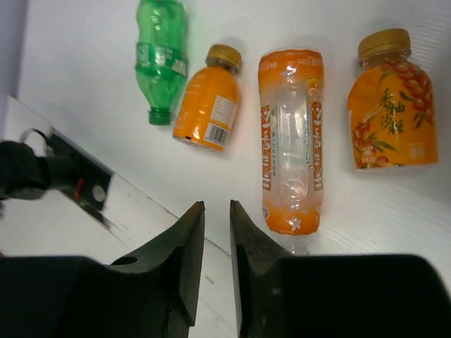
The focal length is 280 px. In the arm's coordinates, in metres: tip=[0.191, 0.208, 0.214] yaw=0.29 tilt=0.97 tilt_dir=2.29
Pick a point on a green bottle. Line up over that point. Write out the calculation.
Green bottle: pixel (160, 68)
Spot straight below the gripper: (291, 188)
Gap right in the picture ≈ -0.166 m
Gap up in the picture ≈ 0.142 m
Picture right, in the arm's axes = (cos(yaw), sin(yaw)) = (cos(0.29), sin(0.29)) = (0.958, 0.286)
Picture up, in the arm's axes = (-sin(yaw), cos(yaw)) = (-0.286, 0.958)
Move = gap right · picture right + gap up · picture up = -0.166 · (0.958, 0.286) + 0.142 · (-0.286, 0.958) = (-0.200, 0.089) m
New position = tip + move = (0.191, 0.208) + (-0.200, 0.089) = (-0.009, 0.297) m
Length of the move = √((-0.200)² + 0.089²) = 0.219 m
Lined up before the move (within 0.02 m)? 0.219 ≥ 0.02, so no
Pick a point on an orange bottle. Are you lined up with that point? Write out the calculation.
Orange bottle: pixel (210, 103)
Spot straight below the gripper: (291, 188)
Gap right in the picture ≈ -0.086 m
Gap up in the picture ≈ 0.087 m
Picture right, in the arm's axes = (cos(yaw), sin(yaw)) = (cos(0.29), sin(0.29)) = (0.958, 0.286)
Picture up, in the arm's axes = (-sin(yaw), cos(yaw)) = (-0.286, 0.958)
Move = gap right · picture right + gap up · picture up = -0.086 · (0.958, 0.286) + 0.087 · (-0.286, 0.958) = (-0.107, 0.059) m
New position = tip + move = (0.191, 0.208) + (-0.107, 0.059) = (0.084, 0.267) m
Length of the move = √((-0.107)² + 0.059²) = 0.122 m
Lined up (within 0.02 m)? 0.122 ≥ 0.02, so no
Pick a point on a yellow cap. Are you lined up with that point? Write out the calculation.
Yellow cap: pixel (390, 39)
Spot straight below the gripper: (291, 188)
Gap right in the picture ≈ 0.079 m
Gap up in the picture ≈ 0.124 m
Picture right, in the arm's axes = (cos(yaw), sin(yaw)) = (cos(0.29), sin(0.29)) = (0.958, 0.286)
Picture up, in the arm's axes = (-sin(yaw), cos(yaw)) = (-0.286, 0.958)
Move = gap right · picture right + gap up · picture up = 0.079 · (0.958, 0.286) + 0.124 · (-0.286, 0.958) = (0.040, 0.141) m
New position = tip + move = (0.191, 0.208) + (0.040, 0.141) = (0.231, 0.349) m
Length of the move = √(0.040² + 0.141²) = 0.147 m
Lined up (within 0.02 m)? 0.147 ≥ 0.02, so no
